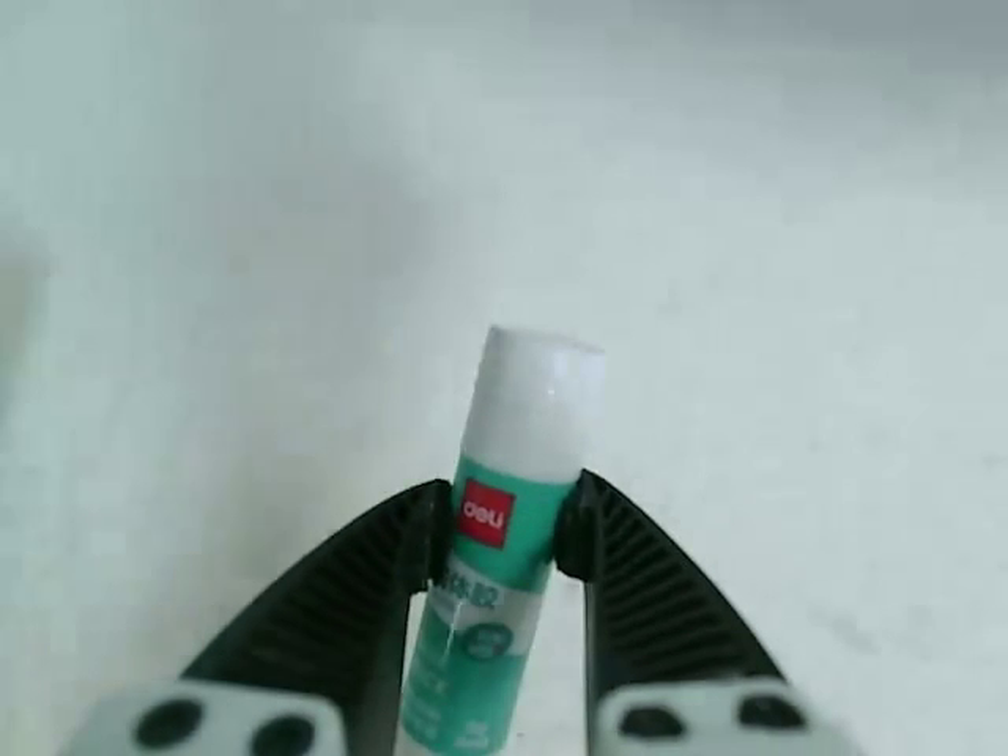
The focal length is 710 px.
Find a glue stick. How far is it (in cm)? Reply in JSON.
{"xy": [512, 473], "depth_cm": 13.0}
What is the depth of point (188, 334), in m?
0.225
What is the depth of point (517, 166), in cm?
21.6
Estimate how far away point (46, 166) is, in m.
0.223
